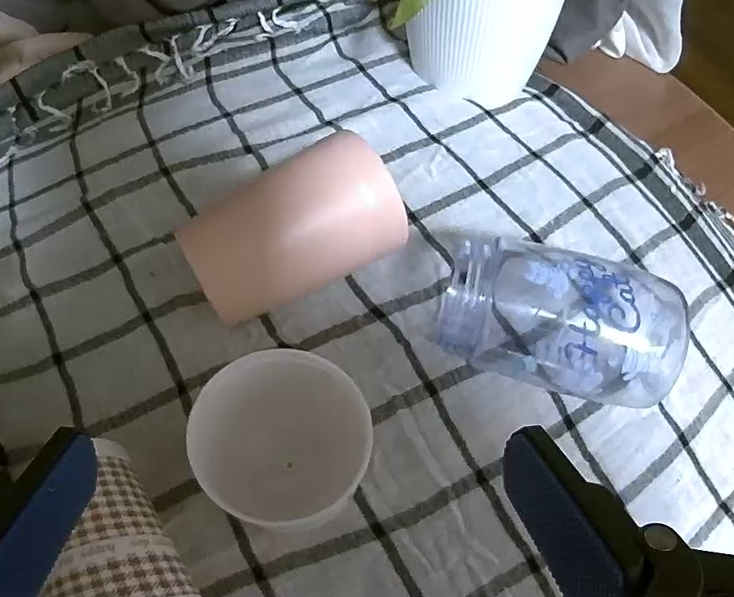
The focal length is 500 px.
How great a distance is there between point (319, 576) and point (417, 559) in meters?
0.045

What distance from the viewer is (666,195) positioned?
337 millimetres

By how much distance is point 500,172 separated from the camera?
13.28 inches

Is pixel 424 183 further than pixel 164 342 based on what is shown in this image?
Yes

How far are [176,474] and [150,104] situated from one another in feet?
0.974

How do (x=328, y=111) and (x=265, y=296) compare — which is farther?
(x=328, y=111)

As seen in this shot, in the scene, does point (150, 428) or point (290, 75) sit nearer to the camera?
point (150, 428)

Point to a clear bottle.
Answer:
[566, 323]

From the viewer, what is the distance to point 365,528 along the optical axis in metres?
0.213

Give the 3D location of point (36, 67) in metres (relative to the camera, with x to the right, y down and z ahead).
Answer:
(-0.274, -0.199, 0.322)

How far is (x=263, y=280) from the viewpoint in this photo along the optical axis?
233mm

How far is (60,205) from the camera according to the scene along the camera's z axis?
1.000ft

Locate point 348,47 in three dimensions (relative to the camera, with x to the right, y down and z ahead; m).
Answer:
(-0.011, -0.227, 0.412)

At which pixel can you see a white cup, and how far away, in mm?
(279,449), 171 mm

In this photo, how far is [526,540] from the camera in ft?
0.697

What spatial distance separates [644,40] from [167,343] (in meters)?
0.570

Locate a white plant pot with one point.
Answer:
[490,7]

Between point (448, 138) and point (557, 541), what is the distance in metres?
0.316

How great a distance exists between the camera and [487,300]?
0.215m

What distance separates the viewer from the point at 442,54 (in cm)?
35.8

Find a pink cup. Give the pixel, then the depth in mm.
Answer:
(291, 226), 231 mm

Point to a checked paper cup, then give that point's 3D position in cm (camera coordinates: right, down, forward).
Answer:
(121, 574), at (-8.4, 10.0, 14.2)
